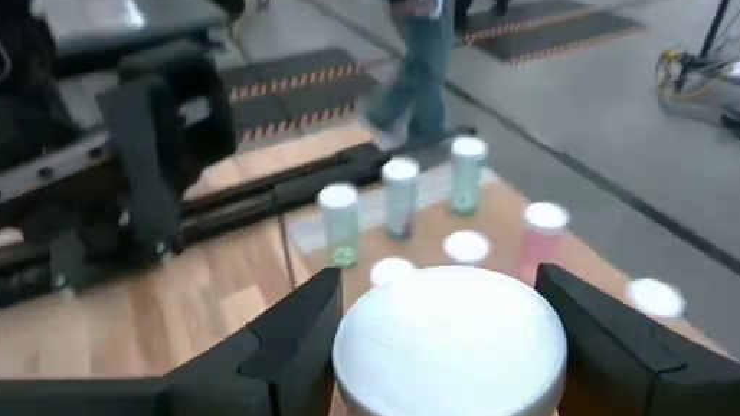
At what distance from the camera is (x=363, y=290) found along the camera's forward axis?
0.334 metres

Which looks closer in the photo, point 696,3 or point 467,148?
point 467,148

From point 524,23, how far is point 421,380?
391.4 cm

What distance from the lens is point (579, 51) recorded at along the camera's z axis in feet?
10.208

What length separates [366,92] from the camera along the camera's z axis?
2.749 meters

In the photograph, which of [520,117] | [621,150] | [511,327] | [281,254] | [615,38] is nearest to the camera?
[511,327]

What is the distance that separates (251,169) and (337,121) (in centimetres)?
183.5

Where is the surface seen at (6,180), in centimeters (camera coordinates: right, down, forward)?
(-15.0, -1.1, 19.5)

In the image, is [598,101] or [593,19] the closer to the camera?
[598,101]

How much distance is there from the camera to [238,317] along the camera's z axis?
0.501m

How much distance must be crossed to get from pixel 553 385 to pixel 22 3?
232 mm

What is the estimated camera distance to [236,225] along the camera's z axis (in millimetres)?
611

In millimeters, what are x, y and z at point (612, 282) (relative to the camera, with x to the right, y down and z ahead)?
(175, 54, 329)

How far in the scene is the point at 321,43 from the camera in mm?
3380

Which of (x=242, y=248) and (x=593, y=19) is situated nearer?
(x=242, y=248)

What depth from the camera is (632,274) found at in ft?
5.227

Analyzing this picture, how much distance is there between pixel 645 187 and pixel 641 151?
11.79 inches

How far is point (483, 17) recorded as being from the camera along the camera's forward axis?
3661mm

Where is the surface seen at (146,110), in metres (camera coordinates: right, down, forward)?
(-0.093, -0.041, 0.197)

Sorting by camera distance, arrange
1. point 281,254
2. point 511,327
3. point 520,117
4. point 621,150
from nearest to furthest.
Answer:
1. point 511,327
2. point 281,254
3. point 621,150
4. point 520,117

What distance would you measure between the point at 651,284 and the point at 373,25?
3.708 metres

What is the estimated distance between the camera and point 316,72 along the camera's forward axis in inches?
117.73
